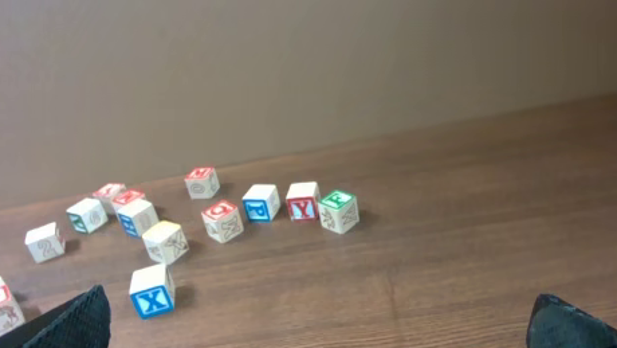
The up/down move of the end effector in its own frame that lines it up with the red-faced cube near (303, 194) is 15.9 cm down.
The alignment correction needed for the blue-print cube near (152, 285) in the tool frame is 14.2 cm to the left and 18.1 cm down.
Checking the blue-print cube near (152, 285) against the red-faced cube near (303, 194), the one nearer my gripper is the blue-print cube.
